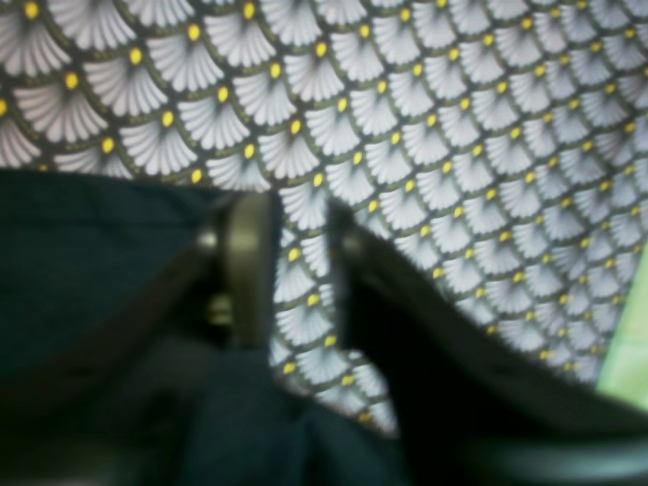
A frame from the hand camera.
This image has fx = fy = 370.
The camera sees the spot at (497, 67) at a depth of 9.2 inches.
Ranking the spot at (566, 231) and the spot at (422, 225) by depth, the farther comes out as the spot at (566, 231).
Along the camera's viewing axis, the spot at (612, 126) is 11.2 inches out.
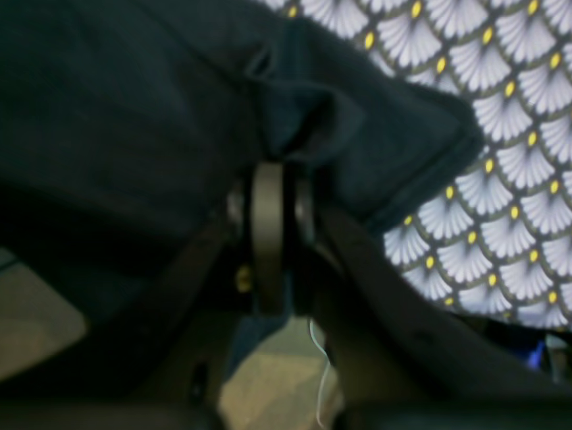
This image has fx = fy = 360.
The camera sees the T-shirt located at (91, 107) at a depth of 6.3 inches.
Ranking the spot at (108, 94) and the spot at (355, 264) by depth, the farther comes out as the spot at (108, 94).
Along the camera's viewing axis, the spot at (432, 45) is 7.1 inches out.
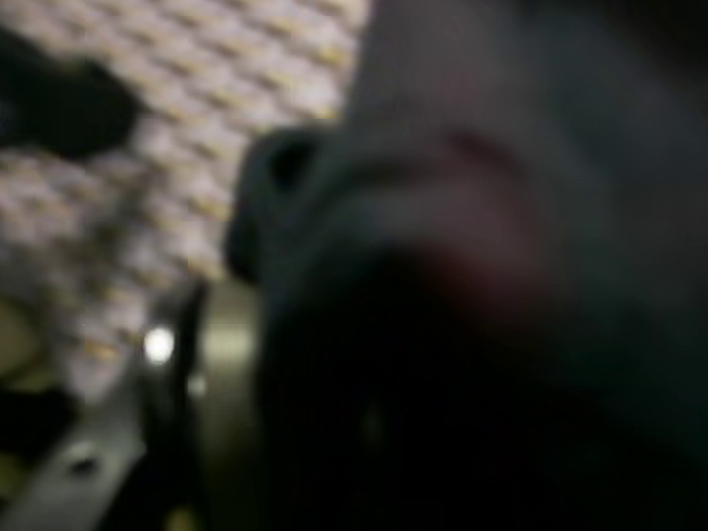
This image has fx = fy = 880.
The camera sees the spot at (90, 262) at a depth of 15.5 inches.
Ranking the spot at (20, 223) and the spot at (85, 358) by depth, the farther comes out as the spot at (20, 223).
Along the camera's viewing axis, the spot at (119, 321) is 14.6 inches out.
